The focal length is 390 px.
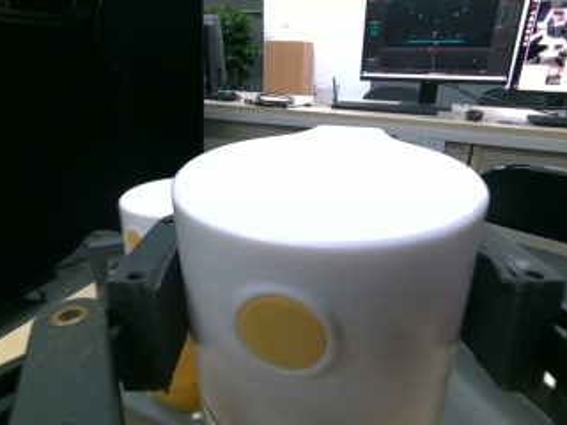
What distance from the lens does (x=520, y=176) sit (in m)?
0.820

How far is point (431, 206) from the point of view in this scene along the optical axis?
6.5 cm

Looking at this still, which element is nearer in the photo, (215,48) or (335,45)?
(215,48)

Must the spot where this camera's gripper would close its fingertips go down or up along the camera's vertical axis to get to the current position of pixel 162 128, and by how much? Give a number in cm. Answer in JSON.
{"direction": "up", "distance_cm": 34.1}

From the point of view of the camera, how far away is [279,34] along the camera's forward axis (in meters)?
4.029

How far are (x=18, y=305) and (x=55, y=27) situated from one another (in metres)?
1.061

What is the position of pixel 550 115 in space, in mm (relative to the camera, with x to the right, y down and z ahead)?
(1002, -363, 1445)

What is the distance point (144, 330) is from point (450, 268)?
57mm

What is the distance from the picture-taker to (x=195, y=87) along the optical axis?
1.436 metres

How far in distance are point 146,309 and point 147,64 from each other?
61.93 inches

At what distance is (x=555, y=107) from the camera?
162.2cm

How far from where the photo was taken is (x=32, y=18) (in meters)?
1.241

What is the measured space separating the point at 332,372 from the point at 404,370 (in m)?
0.014

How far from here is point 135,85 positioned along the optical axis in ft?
4.825

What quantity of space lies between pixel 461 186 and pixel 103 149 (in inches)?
68.28

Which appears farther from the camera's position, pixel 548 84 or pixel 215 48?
pixel 215 48

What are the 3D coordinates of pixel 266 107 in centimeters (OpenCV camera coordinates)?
(-7.4, -46.2, 168.9)

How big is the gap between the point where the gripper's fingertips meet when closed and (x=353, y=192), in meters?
0.045

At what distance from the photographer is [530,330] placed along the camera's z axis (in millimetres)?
72

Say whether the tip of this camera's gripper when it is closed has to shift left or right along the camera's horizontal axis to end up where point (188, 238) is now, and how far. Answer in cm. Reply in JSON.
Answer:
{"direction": "left", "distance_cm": 2.5}

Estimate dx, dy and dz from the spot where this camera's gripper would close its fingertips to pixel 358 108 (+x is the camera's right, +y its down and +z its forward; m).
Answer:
(0.314, -0.452, 1.537)

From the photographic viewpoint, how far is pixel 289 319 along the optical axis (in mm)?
61

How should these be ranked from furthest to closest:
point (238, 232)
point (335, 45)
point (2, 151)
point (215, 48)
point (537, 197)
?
point (335, 45) > point (215, 48) > point (2, 151) > point (537, 197) > point (238, 232)

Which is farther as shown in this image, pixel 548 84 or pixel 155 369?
pixel 548 84

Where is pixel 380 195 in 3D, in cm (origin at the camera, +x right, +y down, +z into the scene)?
(1.7, -0.3, 6.8)

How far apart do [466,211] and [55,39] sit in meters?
1.674

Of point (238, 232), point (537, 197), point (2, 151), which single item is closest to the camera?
point (238, 232)
